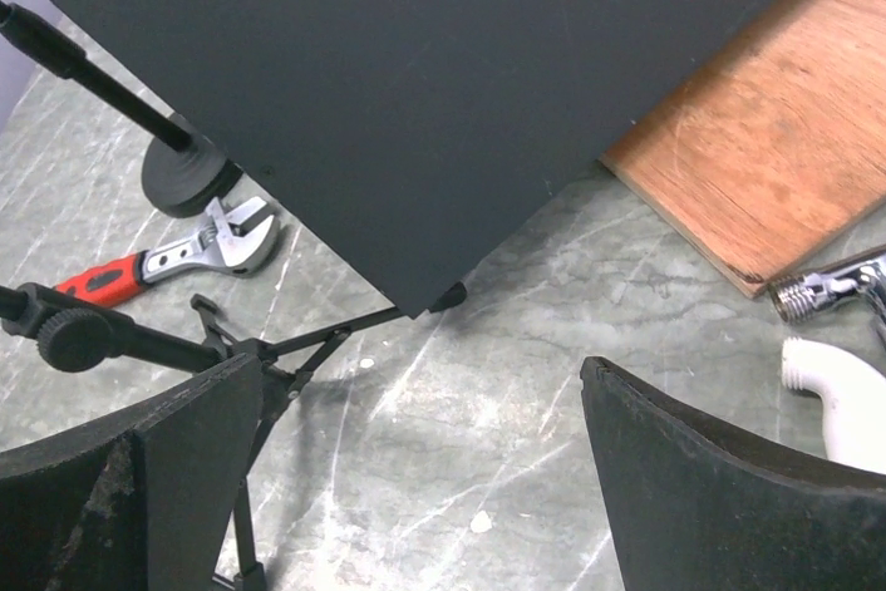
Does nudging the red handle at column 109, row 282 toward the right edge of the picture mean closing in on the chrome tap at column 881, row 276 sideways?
Yes.
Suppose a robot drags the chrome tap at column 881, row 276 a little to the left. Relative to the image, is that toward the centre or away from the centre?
Toward the centre.
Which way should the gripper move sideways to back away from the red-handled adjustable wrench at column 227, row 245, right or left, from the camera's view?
Right.
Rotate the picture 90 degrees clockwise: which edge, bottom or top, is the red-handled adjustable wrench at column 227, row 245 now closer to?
Top.
